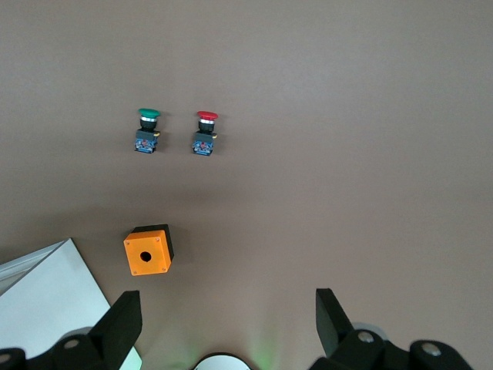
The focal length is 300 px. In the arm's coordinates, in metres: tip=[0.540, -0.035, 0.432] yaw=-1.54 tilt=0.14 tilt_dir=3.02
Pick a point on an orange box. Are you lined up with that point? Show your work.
Orange box: pixel (148, 251)
Going straight down, the gripper lands at: (245, 159)
Offset right in the picture ≈ -0.186 m
Offset up in the picture ≈ -0.165 m
Picture right, in the arm's axes = (cos(yaw), sin(yaw)) = (cos(-1.54), sin(-1.54)) = (0.031, -1.000)
Picture up, in the arm's axes = (-sin(yaw), cos(yaw)) = (1.000, 0.031)
Move = offset right · picture right + offset up · picture up = -0.186 · (0.031, -1.000) + (-0.165) · (1.000, 0.031) = (-0.171, 0.181) m
New position = tip + move = (0.540, -0.035) + (-0.171, 0.181) = (0.369, 0.146) m
Length of the move = √((-0.171)² + 0.181²) = 0.249 m
Lined up (within 0.02 m)? 0.249 ≥ 0.02, so no
